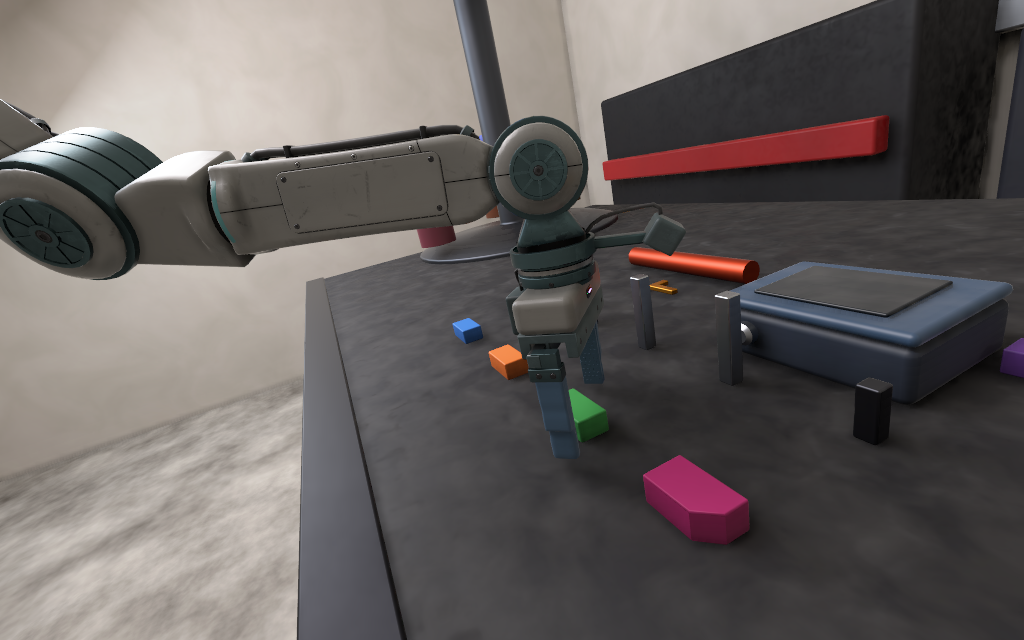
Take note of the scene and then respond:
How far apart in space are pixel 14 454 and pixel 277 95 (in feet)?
8.061

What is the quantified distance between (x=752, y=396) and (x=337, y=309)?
93.0 centimetres

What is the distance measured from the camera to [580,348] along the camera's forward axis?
330mm

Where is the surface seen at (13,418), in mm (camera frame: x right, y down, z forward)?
(-2693, 532, 2393)

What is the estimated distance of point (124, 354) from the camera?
2.530 meters

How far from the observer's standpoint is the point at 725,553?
262 millimetres

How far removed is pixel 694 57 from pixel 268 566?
2.902 metres

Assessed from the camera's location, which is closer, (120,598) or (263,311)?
(120,598)

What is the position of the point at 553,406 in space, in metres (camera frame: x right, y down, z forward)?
(0.031, 0.065, 0.335)

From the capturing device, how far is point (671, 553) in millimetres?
269

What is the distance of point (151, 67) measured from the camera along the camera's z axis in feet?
7.569

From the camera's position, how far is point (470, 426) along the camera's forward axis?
451 mm

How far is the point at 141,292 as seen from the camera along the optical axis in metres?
2.499

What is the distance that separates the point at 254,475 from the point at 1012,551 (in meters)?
2.293

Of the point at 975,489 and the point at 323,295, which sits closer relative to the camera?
the point at 975,489

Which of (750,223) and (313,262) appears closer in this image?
(750,223)

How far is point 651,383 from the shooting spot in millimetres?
456

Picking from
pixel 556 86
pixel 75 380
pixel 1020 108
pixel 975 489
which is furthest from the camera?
pixel 556 86

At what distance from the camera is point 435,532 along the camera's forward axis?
12.79 inches

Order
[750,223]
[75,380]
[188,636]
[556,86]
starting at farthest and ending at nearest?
[556,86], [75,380], [188,636], [750,223]

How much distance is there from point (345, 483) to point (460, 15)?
1.403m

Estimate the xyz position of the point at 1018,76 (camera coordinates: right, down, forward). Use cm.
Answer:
(124.4, -59.8, 108.8)

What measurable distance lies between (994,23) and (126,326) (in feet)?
12.725
